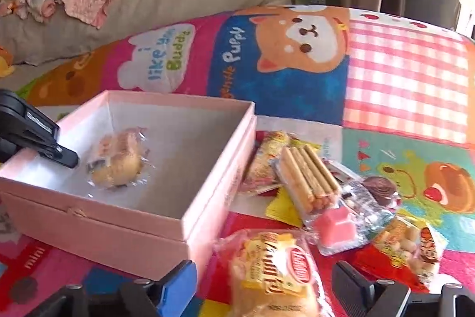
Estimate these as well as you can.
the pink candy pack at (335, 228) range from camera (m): 0.244
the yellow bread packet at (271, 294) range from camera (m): 0.181
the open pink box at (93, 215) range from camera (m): 0.186
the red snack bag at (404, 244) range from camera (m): 0.241
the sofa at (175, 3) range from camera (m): 0.942
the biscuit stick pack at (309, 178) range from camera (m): 0.275
